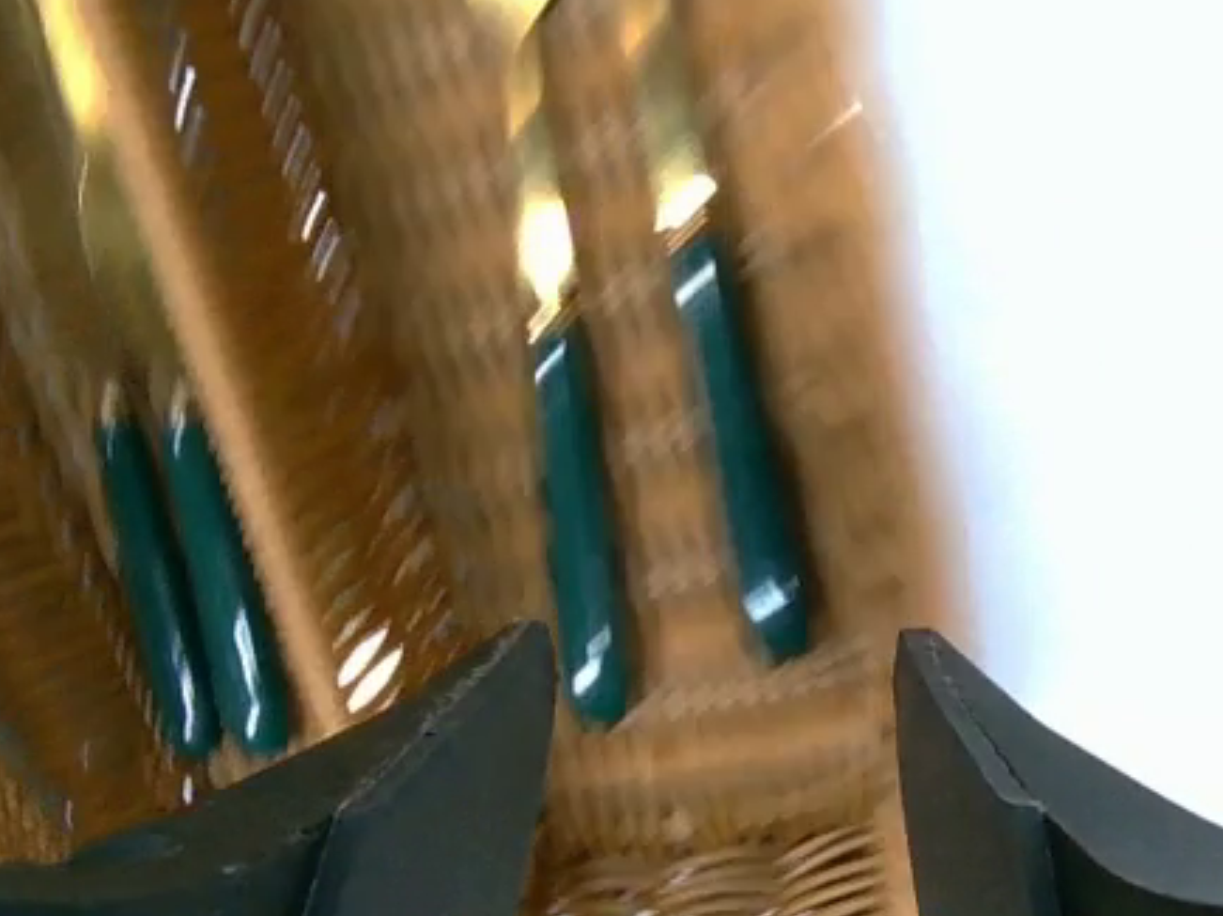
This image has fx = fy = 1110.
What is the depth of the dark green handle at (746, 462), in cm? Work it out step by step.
Actual size ≈ 8.4 cm
Opposite edges: (696, 234), (789, 657)
Apparent size = √((789 - 696)² + (657 - 234)²) = 433 px
Depth = focal length × actual size / apparent size = 1110 × 8.4 / 433 = 21.5 cm
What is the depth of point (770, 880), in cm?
23.4
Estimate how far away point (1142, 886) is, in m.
0.064
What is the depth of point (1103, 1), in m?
0.191
